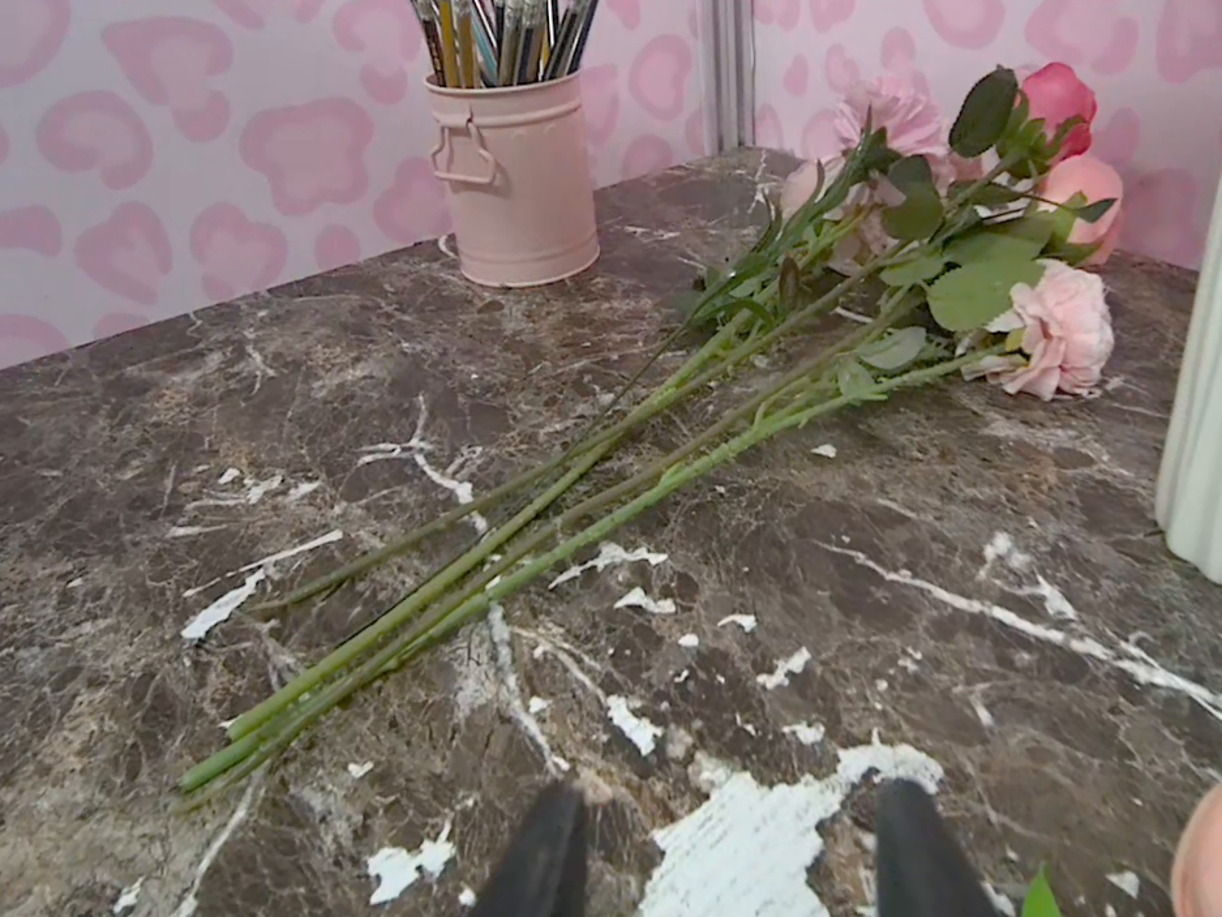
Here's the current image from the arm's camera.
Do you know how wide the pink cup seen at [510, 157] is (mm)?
About 85 mm, judging by the image.

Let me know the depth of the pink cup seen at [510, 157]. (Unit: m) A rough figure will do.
Its depth is about 0.51 m.

